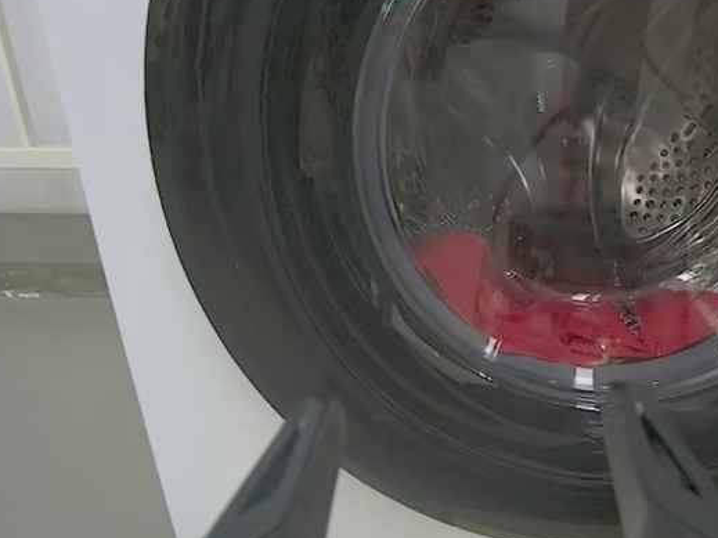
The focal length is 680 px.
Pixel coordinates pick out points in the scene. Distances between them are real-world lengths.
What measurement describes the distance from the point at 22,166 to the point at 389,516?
994 millimetres

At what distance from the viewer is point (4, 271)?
4.018ft

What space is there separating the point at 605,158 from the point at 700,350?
0.14 m

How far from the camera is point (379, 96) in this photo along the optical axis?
36.1 cm

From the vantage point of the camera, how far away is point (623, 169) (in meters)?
0.39

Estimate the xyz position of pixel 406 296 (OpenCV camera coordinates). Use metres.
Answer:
(0.027, 0.016, 0.400)

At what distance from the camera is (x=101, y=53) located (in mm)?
347

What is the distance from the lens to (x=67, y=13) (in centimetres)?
34.3

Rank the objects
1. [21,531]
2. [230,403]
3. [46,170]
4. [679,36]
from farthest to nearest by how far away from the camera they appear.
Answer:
1. [46,170]
2. [21,531]
3. [230,403]
4. [679,36]

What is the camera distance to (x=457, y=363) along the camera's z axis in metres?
0.40

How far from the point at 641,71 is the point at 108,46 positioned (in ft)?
0.88

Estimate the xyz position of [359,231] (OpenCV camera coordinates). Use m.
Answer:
(0.000, -0.020, 0.382)

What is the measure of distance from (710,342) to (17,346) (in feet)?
3.27

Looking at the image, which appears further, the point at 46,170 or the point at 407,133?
the point at 46,170

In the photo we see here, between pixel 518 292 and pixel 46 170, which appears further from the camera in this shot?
pixel 46 170

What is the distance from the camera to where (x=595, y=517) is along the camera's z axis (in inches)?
15.17

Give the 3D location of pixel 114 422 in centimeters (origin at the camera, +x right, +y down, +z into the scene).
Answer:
(-29.6, 18.9, 89.9)

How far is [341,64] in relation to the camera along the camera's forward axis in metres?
0.34

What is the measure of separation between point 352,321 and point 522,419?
11.5cm

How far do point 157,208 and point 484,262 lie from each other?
18.5cm

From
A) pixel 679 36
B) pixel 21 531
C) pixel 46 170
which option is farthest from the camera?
pixel 46 170

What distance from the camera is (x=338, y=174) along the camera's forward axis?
1.206ft
